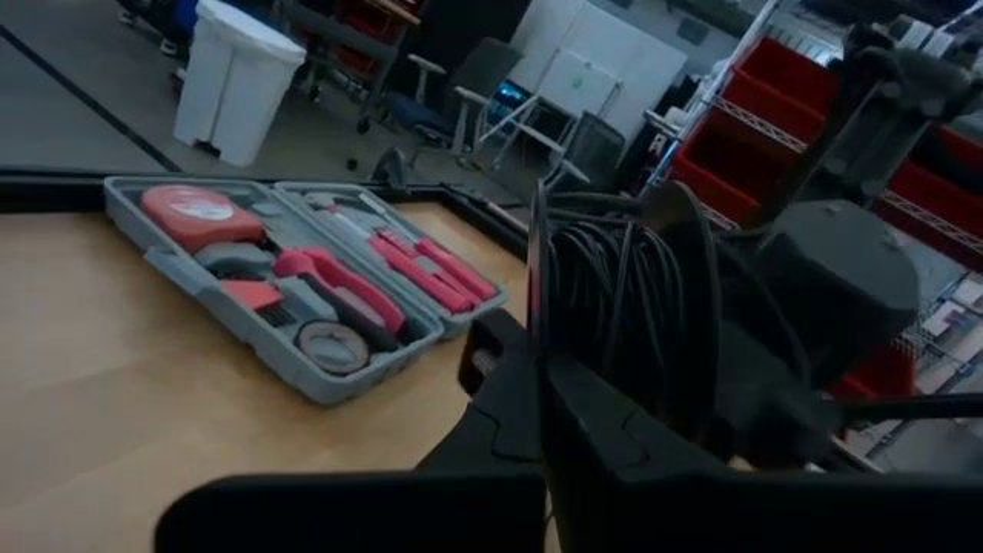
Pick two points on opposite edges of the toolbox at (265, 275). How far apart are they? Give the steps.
Actual size ≈ 20.7 cm
Opposite edges: (106, 198), (423, 351)
Apparent size = √((423 − 106)² + (351 − 198)²) = 352 px
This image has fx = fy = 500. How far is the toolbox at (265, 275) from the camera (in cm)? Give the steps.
Depth = focal length × actual size / apparent size = 500 × 20.7 / 352 = 29.4 cm
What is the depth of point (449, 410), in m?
0.320
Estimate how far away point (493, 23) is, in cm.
354.5
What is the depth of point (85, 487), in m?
0.176
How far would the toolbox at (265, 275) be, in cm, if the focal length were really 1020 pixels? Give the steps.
Depth = focal length × actual size / apparent size = 1020 × 20.7 / 352 = 60.0 cm
